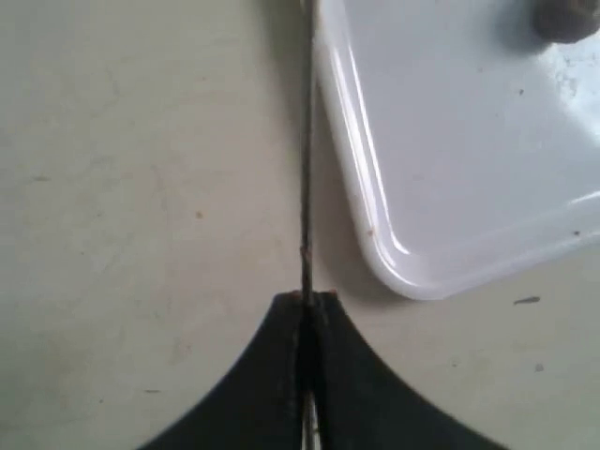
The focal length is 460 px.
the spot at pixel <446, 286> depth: 189 millimetres
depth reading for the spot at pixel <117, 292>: 163 millimetres
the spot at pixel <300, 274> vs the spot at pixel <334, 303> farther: the spot at pixel <300, 274>
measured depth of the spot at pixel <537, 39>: 206 millimetres
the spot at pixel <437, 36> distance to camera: 192 millimetres
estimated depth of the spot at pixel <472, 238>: 199 millimetres
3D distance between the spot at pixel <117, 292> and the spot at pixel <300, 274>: 66 millimetres
